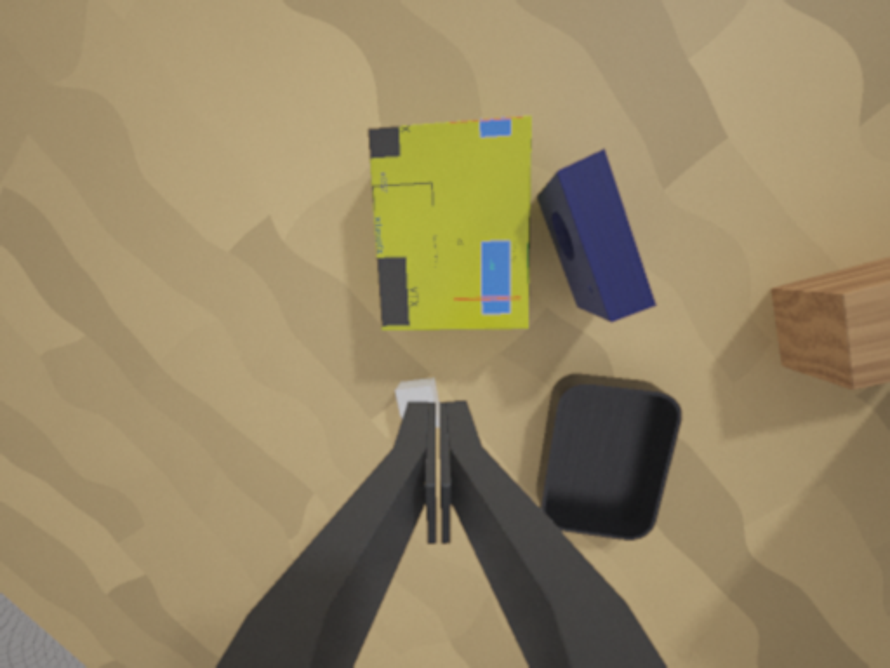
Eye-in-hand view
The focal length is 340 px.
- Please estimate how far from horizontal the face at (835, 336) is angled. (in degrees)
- 90°
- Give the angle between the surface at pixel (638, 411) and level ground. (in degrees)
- 0°
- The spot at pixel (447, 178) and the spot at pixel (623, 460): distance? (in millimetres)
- 202 mm
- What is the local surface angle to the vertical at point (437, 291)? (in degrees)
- 90°
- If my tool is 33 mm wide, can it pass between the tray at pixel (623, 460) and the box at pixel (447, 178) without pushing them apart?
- yep
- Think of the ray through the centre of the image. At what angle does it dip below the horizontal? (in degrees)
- 77°
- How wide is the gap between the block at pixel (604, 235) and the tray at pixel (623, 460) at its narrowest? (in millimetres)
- 42 mm
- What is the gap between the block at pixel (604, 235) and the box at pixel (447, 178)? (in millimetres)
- 8 mm
